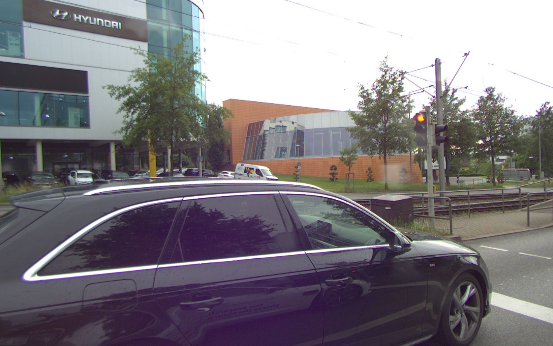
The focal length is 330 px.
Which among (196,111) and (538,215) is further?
(196,111)

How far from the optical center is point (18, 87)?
2709 cm

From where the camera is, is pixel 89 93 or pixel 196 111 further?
pixel 89 93

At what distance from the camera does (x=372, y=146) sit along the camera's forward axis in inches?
1458

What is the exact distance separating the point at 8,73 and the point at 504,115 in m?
59.5

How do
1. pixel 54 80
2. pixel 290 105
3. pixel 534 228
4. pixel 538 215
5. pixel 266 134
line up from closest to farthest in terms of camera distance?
pixel 534 228 → pixel 538 215 → pixel 54 80 → pixel 266 134 → pixel 290 105

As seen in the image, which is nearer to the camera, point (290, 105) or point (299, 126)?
point (299, 126)

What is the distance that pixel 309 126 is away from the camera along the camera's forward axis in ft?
185

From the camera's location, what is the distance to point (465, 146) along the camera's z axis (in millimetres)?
42591

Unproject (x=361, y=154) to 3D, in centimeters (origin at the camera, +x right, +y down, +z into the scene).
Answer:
(1359, -281, 5382)

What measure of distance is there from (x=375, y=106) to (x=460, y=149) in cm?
1521

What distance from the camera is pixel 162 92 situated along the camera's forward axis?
2238 cm

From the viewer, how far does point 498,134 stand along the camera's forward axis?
5001 cm

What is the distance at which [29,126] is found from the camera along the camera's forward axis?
2753 centimetres

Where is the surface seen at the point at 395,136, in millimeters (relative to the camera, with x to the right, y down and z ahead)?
(13697, -4038, 39167)

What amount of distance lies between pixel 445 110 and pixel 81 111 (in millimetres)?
41629

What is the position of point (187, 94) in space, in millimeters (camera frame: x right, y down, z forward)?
(-6304, -5280, 23008)

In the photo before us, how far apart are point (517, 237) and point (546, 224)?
2851 millimetres

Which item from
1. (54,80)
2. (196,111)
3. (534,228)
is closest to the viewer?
(534,228)

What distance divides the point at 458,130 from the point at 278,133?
32081mm

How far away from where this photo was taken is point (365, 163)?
53.5 metres

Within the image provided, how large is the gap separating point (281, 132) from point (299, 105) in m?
11.8

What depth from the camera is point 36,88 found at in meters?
27.8
